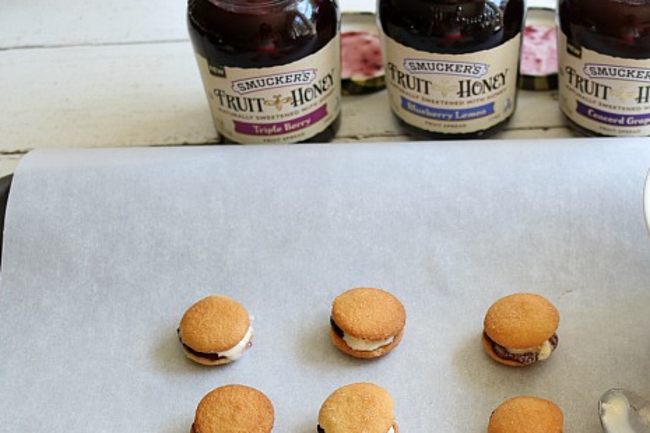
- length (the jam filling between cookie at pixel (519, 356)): 1.2 inches
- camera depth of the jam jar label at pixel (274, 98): 30.2 inches
